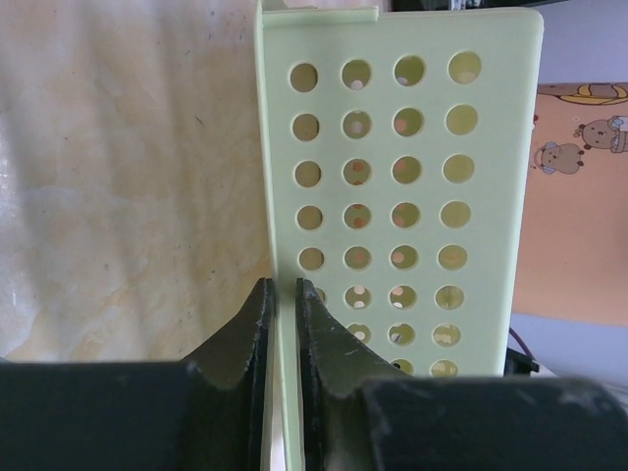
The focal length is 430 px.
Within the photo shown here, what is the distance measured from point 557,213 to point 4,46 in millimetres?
352

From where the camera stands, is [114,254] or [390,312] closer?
[390,312]

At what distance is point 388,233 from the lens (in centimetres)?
14.1

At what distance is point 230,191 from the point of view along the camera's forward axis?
0.246 meters

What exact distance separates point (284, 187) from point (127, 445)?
0.112 m

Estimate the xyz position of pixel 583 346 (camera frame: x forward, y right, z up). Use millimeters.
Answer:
(778, 476, -197)

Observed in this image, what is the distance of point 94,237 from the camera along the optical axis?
173 millimetres

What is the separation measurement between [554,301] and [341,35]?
0.328m

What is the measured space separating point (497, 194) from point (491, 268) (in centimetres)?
2.5

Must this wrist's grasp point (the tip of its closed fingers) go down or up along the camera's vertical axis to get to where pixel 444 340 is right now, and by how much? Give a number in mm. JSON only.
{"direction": "down", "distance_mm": 19}

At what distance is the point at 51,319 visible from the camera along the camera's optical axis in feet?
0.527

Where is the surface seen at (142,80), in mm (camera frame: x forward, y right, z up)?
(185, -77, 69)

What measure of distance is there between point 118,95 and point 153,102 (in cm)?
1.9

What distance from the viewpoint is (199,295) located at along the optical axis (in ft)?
0.767

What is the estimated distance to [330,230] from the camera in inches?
5.56

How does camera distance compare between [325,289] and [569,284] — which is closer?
[325,289]

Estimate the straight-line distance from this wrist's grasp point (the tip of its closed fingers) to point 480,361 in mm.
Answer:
75

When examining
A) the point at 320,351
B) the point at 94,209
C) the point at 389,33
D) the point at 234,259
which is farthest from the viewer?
the point at 234,259

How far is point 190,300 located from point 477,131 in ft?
0.544

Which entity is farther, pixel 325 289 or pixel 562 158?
pixel 562 158

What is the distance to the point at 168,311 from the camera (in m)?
0.215

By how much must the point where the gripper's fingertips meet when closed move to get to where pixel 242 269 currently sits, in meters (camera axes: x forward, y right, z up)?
(0.118, -0.035, -0.002)

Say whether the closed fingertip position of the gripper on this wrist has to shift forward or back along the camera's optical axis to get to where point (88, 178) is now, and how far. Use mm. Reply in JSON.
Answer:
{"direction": "forward", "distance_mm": 19}

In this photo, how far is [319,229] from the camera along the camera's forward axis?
141 millimetres

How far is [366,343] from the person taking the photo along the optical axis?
0.152 m

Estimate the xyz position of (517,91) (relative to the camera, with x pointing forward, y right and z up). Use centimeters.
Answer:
(12.7, 5.9, 4.2)

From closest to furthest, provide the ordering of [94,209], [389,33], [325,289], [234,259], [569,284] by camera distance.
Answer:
[389,33] → [325,289] → [94,209] → [234,259] → [569,284]
